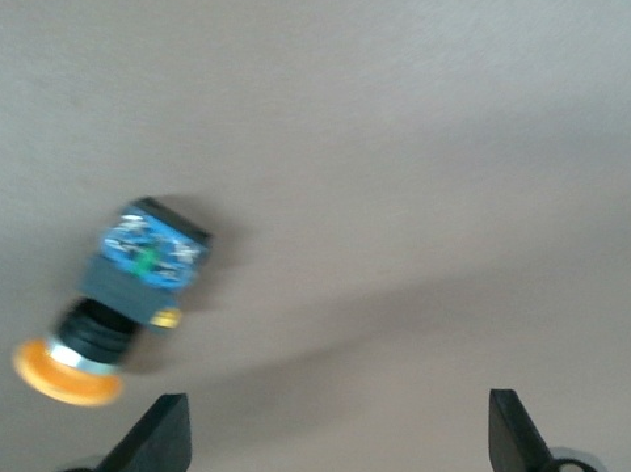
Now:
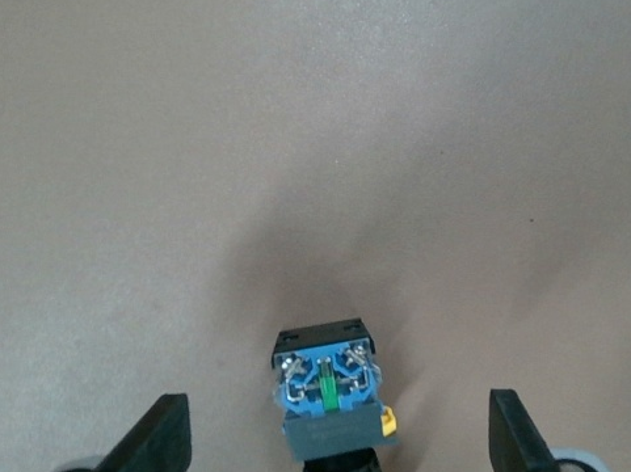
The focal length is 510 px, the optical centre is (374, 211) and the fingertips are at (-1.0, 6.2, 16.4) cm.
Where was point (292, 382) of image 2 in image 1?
[124, 234]
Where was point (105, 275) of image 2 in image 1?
[56, 48]
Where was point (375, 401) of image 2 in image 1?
[171, 296]
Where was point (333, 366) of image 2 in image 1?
[163, 247]
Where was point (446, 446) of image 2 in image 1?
[194, 372]
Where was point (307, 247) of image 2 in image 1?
[221, 156]
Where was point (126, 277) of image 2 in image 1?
[71, 63]
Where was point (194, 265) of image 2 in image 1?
[129, 98]
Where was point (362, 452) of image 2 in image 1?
[129, 323]
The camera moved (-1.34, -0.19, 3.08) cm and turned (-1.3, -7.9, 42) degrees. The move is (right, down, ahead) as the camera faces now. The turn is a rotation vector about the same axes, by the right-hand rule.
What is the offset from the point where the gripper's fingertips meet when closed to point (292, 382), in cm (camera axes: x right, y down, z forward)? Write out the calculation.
In image 1: (124, 234)
Lens distortion: small
Without the rotation = (124, 234) rotated by (1.3, 7.9, -42) degrees = (271, 352)
Disparity in y = 352 - 382 = -30 px
Pixels from centre = 352 - 211 = 141 px
Depth = (focal length * move down - pixels from centre * move ahead) / disparity = (510 * (-0.19) - 141 * 3.08) / (-30) = (-96.9 - 434.28) / (-30) = -531.18 / (-30) = 17.7 cm
Right of the camera = (x - centre x) * depth / focal length = (292 - 374) * 17.7 / 510 = -2.8 cm
Down from the camera = (y - centre y) * depth / focal length = (382 - 211) * 17.7 / 510 = 5.9 cm
From the fingertips = (right, down, depth) - fingertips = (-2.8, 5.9, 17.7) - (-1.0, 6.2, 16.4) = (-1.8, -0.3, 1.3) cm
Is that point where the fingertips would close? maybe
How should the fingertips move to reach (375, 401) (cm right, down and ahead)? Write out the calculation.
In image 1: (171, 296)
Lens distortion: small
Without the rotation = (171, 296) rotated by (1.3, 7.9, -42) degrees = (343, 368)
Disparity in y = 368 - 401 = -33 px
Pixels from centre = 368 - 211 = 157 px
Depth = (focal length * move down - pixels from centre * move ahead) / disparity = (510 * (-0.19) - 157 * 3.08) / (-33) = (-96.9 - 483.56) / (-33) = -580.46 / (-33) = 17.6 cm
Right of the camera = (x - centre x) * depth / focal length = (375 - 374) * 17.6 / 510 = 0.0 cm
Down from the camera = (y - centre y) * depth / focal length = (401 - 211) * 17.6 / 510 = 6.6 cm
From the fingertips = (right, down, depth) - fingertips = (0.0, 6.6, 17.6) - (-1.0, 6.2, 16.4) = (1.0, 0.4, 1.2) cm
Is that point where the fingertips would close? maybe
